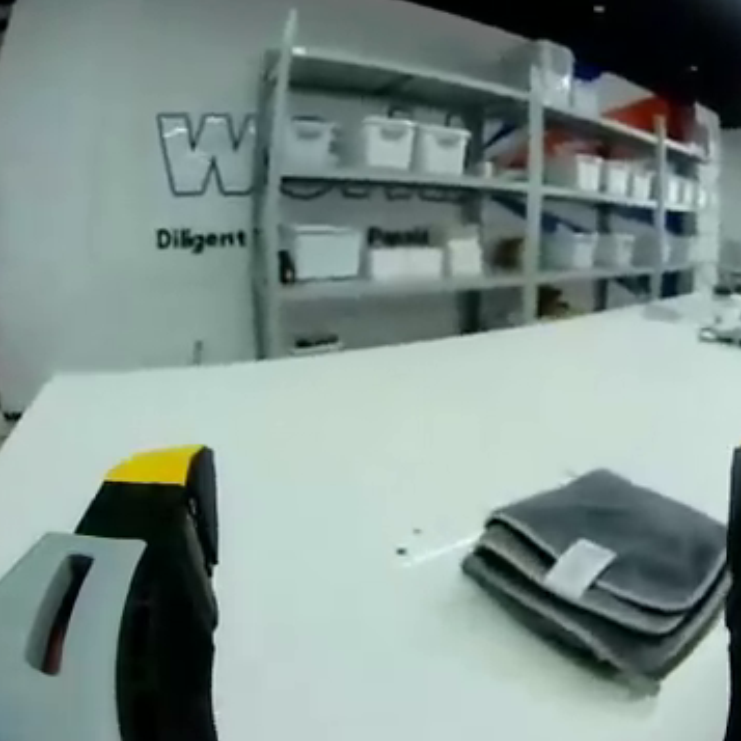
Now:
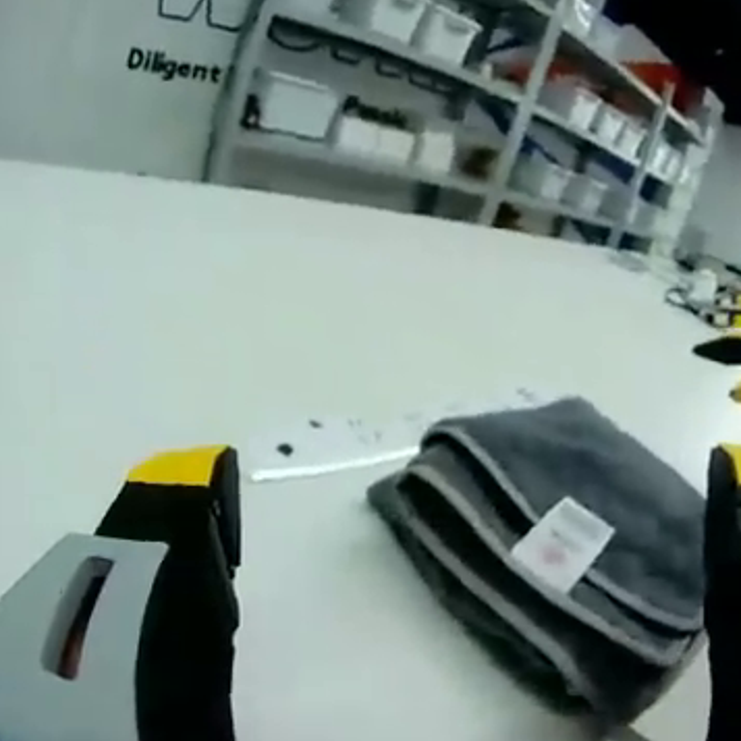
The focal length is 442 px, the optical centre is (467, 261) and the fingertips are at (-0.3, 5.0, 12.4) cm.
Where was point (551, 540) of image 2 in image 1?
[568, 567]
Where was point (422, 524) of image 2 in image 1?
[493, 575]
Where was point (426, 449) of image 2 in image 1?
[488, 529]
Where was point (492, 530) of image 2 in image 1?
[533, 569]
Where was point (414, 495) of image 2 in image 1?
[485, 559]
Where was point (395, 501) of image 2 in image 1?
[477, 565]
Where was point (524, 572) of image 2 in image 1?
[554, 589]
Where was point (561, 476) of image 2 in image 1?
[577, 526]
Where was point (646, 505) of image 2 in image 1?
[643, 530]
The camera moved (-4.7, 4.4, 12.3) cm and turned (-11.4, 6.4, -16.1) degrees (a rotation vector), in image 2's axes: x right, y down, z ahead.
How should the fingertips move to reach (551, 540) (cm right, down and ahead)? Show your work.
Same point in image 1: (568, 567)
Lens distortion: too large to triangulate
Depth by eye ≈ 15.4 cm
Right of the camera ≈ 3.4 cm
Down from the camera ≈ 11.6 cm
Offset = (right, down, depth) - fingertips = (3.4, 11.6, 15.4) - (-0.3, 5.0, 12.4) = (3.7, 6.6, 3.0) cm
Between the fingers? no
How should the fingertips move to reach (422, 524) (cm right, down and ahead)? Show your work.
Same point in image 1: (493, 575)
Lens distortion: too large to triangulate
Depth by eye ≈ 17.0 cm
Right of the camera ≈ -2.0 cm
Down from the camera ≈ 11.6 cm
Offset = (right, down, depth) - fingertips = (-2.0, 11.6, 17.0) - (-0.3, 5.0, 12.4) = (-1.7, 6.6, 4.6) cm
Between the fingers? no
